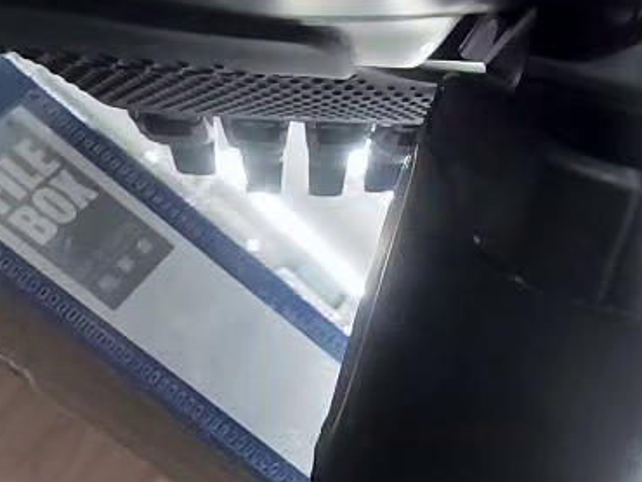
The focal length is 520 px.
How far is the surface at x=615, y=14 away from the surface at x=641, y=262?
2.3 centimeters.
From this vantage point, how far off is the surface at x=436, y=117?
5.1 centimeters.
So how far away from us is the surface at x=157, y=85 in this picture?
8.5 centimeters.
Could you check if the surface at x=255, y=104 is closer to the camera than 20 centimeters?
Yes.
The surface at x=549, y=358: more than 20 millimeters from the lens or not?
Yes.
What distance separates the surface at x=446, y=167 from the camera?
4.8 centimeters.
